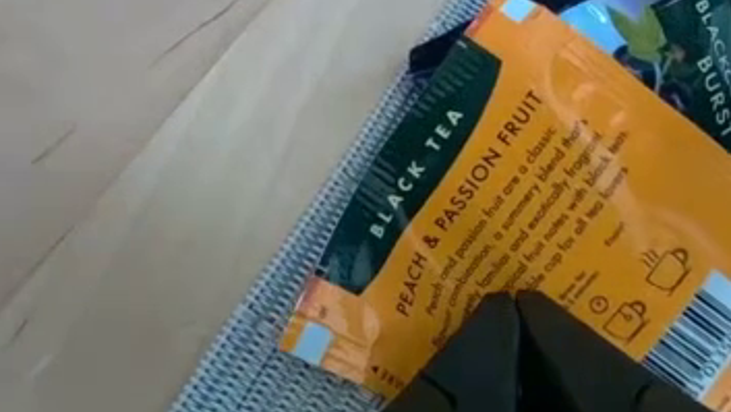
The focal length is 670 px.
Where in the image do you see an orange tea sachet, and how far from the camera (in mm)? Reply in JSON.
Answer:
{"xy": [553, 216], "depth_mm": 100}

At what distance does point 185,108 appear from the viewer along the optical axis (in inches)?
3.72

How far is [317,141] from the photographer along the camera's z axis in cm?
10.2

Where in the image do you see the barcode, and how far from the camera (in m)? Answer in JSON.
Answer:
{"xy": [707, 336], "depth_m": 0.101}

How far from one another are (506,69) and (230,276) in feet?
0.165

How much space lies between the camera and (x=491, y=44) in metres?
0.100

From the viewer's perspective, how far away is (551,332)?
0.085 metres

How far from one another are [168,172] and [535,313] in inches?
2.11

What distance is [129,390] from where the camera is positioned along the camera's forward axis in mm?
90

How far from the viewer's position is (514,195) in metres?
0.100

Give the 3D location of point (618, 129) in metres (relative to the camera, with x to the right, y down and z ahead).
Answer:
(0.039, -0.012, 0.101)

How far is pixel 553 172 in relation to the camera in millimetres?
100

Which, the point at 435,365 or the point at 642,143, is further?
the point at 642,143

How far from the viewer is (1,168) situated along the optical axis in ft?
0.281

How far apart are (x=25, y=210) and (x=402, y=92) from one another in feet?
0.181

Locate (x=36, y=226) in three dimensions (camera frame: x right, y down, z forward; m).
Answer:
(-0.040, 0.003, 0.087)

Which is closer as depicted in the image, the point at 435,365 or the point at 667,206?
the point at 435,365
